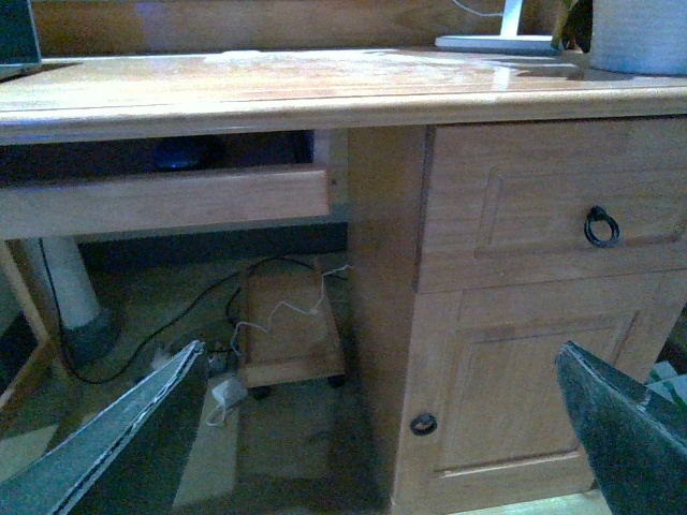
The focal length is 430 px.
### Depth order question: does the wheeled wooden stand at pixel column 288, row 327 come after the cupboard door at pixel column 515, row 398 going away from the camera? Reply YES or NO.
YES.

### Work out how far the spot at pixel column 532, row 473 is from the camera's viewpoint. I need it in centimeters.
76.5 cm.

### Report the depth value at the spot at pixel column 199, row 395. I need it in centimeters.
9.5 cm.

